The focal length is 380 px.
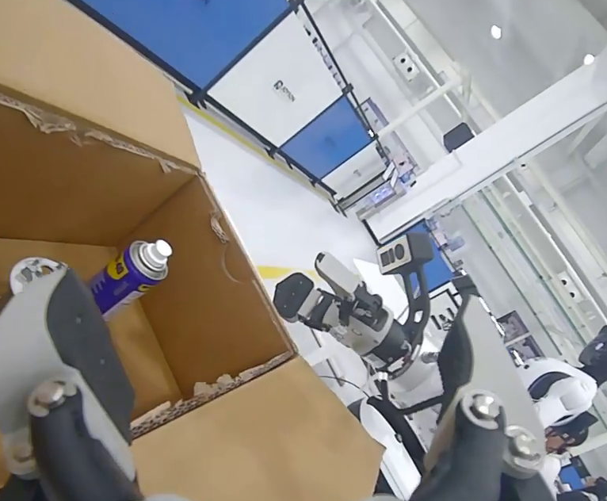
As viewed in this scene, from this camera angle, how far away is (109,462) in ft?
0.22

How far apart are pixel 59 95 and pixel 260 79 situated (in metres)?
3.44

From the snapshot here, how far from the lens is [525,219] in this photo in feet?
21.39

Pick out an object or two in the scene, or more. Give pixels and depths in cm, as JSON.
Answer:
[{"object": "can", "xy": [130, 275], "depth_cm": 33.6}]

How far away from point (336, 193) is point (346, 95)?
2.24m

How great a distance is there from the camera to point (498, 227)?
21.968 feet

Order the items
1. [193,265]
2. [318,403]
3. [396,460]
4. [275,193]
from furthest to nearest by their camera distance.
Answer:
[275,193], [396,460], [193,265], [318,403]

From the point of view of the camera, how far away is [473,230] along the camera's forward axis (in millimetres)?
6841

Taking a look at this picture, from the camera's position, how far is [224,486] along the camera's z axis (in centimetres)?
19.1

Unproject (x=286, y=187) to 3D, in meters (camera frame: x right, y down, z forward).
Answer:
(-0.189, -0.702, 4.312)

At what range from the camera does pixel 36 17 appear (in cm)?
27.7

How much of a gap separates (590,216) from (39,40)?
710.8cm

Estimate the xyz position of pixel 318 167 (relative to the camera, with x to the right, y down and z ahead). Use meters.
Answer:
(0.199, -1.124, 5.306)

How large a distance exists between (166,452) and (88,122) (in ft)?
0.83

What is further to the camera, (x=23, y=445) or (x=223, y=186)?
(x=223, y=186)

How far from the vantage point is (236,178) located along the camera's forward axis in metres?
3.14

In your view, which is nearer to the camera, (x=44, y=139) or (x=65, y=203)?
(x=44, y=139)

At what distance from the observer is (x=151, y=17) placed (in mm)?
2447
